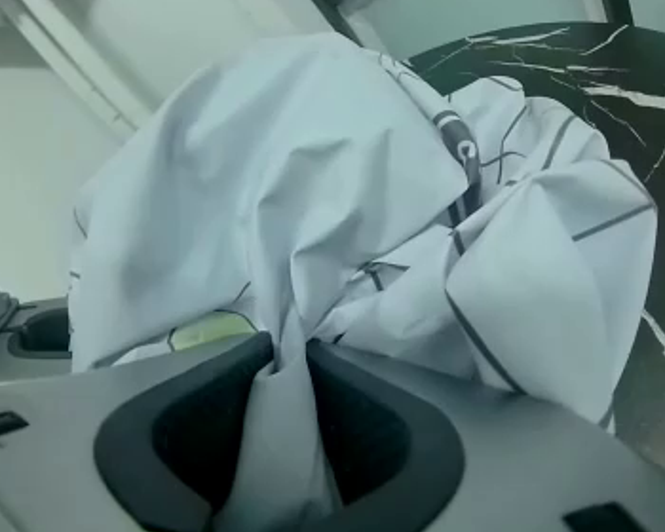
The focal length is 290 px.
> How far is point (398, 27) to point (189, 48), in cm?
76.9 cm
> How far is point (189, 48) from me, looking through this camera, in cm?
71.2 cm
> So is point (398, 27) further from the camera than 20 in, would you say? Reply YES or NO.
YES
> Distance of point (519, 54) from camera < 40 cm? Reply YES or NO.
YES
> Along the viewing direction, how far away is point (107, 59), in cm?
78.5 cm
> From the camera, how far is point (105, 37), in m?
0.691 m
